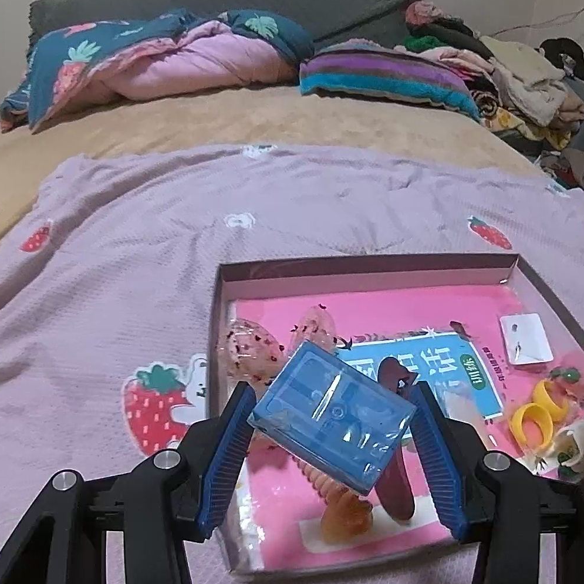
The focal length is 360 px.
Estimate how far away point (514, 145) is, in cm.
143.8
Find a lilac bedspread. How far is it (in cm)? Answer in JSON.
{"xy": [97, 289], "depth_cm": 27.4}
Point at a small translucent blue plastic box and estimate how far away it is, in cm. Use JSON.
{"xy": [331, 416], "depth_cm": 9.8}
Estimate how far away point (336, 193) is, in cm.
45.4
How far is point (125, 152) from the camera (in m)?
0.556
